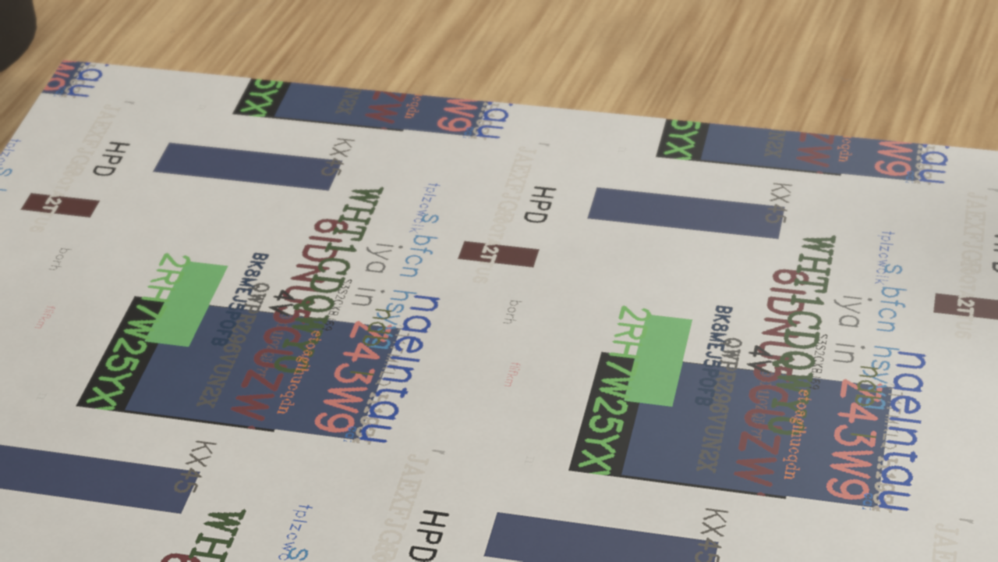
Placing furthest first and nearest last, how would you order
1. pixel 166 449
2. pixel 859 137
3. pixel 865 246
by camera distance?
1. pixel 859 137
2. pixel 865 246
3. pixel 166 449

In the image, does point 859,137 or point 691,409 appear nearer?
point 691,409

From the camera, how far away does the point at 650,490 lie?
15.04 inches

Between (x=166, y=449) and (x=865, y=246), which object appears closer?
(x=166, y=449)

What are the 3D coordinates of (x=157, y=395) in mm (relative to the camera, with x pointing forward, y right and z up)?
(406, -64, -22)

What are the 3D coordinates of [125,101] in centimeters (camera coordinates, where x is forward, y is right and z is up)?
(48.0, -8.3, 4.0)

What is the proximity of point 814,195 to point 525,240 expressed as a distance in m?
0.061

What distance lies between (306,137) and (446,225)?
0.045 m

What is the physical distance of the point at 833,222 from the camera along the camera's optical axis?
437 mm

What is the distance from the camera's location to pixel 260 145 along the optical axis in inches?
18.33

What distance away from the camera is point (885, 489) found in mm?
380

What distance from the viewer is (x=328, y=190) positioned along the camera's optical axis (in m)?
0.453

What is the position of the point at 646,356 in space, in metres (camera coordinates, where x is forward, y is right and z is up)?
(0.409, 0.028, -0.014)

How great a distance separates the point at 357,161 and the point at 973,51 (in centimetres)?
14.8

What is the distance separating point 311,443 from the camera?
1.295 ft

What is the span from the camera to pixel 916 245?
0.431 metres

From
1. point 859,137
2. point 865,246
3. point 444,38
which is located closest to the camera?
point 865,246

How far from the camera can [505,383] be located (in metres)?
0.405

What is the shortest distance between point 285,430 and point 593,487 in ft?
0.193

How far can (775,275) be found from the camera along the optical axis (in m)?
0.426
